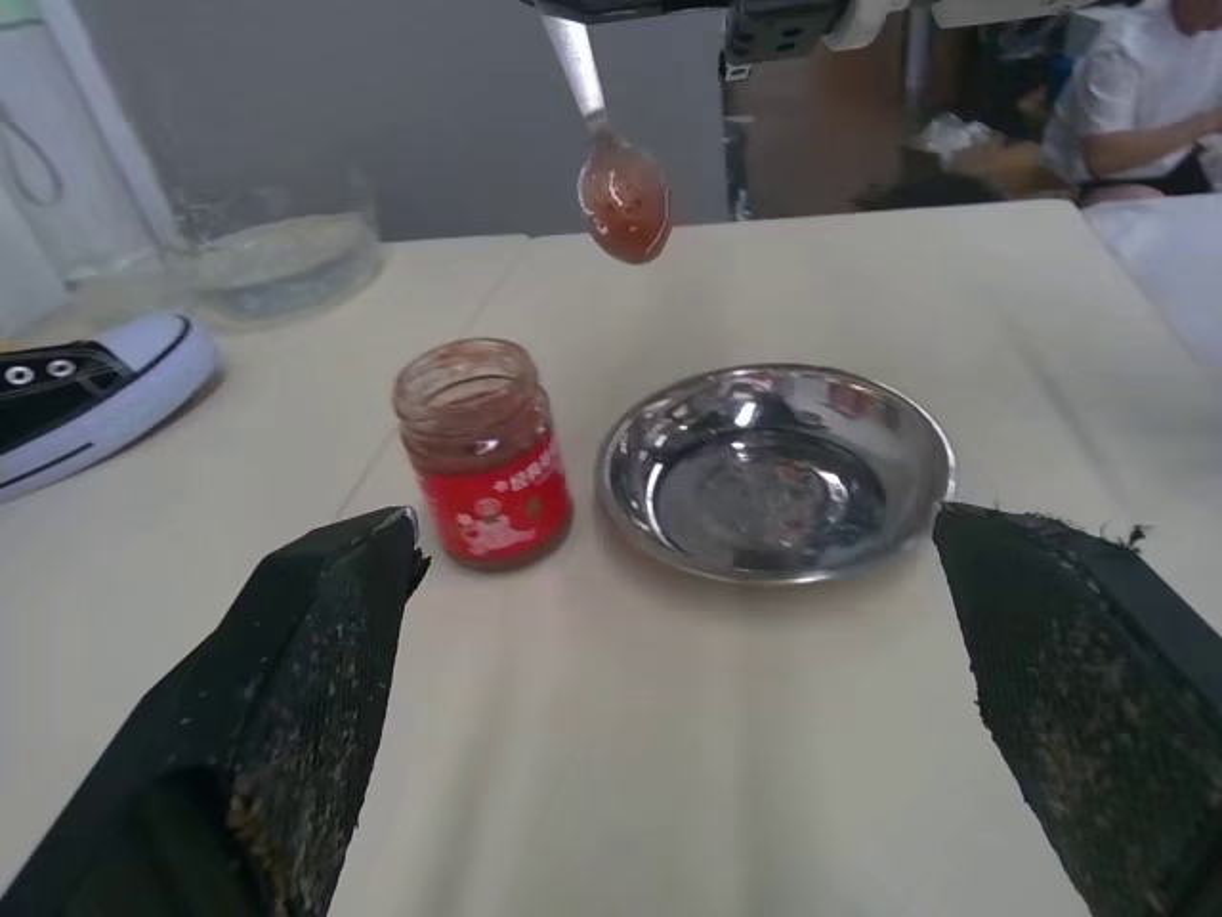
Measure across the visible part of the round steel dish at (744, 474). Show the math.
Real span ≈ 13.9 cm
Edge pixels: (598, 474), (953, 474)
Span in pixels = 953 - 598 = 355 px
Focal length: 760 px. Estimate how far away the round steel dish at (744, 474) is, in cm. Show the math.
Depth = focal length · real span / span in pixels = 760 · 13.9 / 355 = 29.8 cm
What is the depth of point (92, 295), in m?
0.576
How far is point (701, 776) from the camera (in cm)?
22.8
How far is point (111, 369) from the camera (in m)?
0.422
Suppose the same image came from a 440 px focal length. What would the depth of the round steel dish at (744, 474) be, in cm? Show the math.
Depth = focal length · real span / span in pixels = 440 · 13.9 / 355 = 17.2 cm
